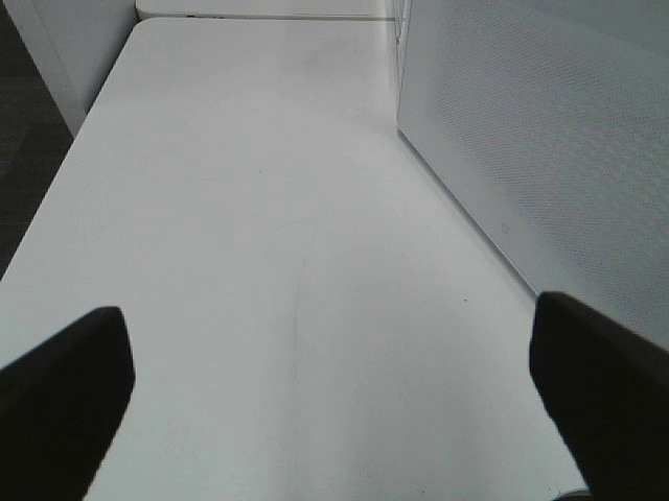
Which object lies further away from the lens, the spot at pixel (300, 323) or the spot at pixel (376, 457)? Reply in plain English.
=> Comparing how far the spot at pixel (300, 323) and the spot at pixel (376, 457) are from the camera, the farther is the spot at pixel (300, 323).
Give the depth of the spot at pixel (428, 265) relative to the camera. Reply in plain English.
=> The camera depth at the spot at pixel (428, 265) is 44.9 centimeters.
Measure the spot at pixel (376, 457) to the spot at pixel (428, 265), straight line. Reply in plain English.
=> A string stretched from the spot at pixel (376, 457) to the spot at pixel (428, 265) would measure 16.6 centimeters.
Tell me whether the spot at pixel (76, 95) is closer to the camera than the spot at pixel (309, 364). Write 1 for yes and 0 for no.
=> 0
